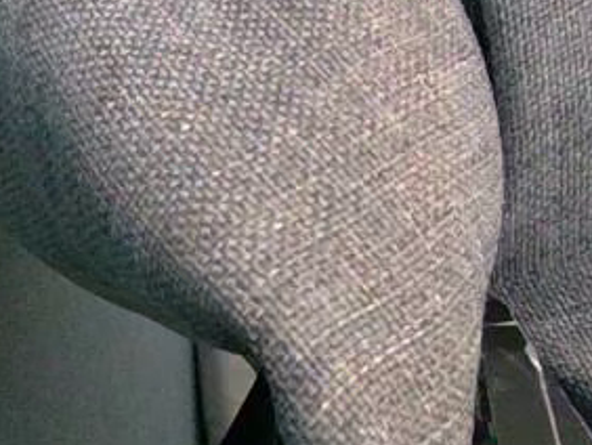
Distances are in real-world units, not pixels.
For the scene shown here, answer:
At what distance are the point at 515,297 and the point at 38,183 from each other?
5.5cm

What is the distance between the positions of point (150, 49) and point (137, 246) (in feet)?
0.06

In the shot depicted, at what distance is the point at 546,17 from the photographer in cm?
9.4

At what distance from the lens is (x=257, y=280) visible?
6.8 cm

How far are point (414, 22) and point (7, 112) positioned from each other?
1.79 inches

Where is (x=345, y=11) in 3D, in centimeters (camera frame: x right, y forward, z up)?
(0.5, 8.1, 2.0)

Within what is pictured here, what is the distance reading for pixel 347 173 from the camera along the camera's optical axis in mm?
73

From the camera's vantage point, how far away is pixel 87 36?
83 mm

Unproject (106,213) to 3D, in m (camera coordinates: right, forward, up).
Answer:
(-0.017, 0.078, 0.001)

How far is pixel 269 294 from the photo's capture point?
0.07 meters

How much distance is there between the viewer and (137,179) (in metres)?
0.07

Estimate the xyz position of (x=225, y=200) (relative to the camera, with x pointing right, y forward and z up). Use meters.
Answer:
(-0.006, 0.072, 0.002)

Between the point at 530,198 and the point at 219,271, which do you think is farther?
the point at 530,198

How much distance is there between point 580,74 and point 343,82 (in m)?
0.03

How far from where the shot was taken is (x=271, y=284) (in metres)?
0.07

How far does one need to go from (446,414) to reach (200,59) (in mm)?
38

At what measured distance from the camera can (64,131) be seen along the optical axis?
82 millimetres

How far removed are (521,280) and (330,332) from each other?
40mm

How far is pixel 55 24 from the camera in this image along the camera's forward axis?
8.6 cm
